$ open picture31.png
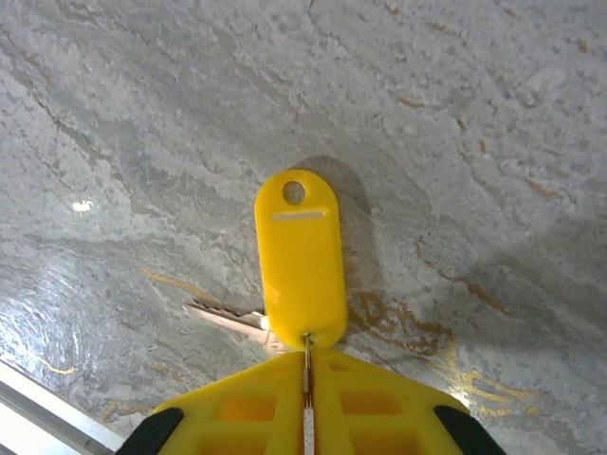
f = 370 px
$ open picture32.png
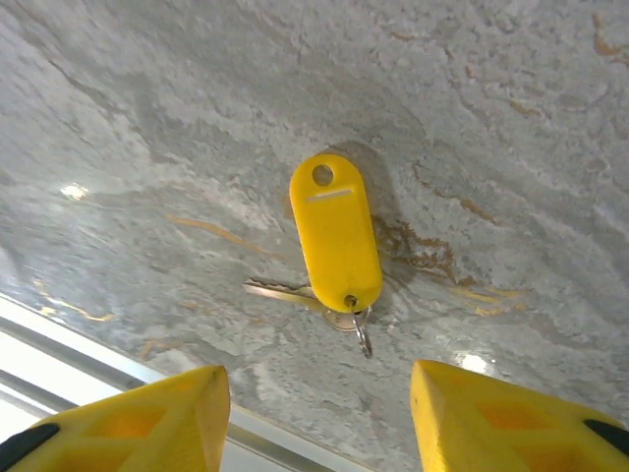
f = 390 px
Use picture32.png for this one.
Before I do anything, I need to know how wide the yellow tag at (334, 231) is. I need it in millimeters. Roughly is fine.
22 mm
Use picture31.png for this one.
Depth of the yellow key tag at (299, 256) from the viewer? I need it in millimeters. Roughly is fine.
94 mm
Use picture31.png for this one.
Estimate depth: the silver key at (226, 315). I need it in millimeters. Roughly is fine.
109 mm
